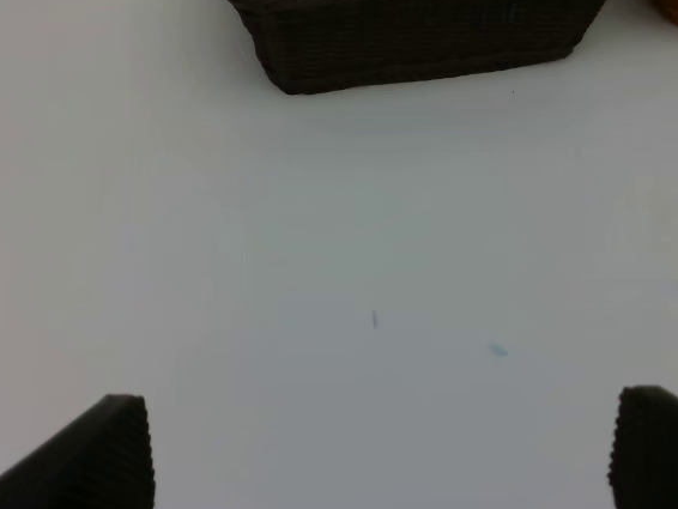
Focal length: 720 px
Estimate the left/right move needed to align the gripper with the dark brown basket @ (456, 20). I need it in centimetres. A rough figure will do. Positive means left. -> -6
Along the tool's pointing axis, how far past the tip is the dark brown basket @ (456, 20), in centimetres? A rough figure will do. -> 40
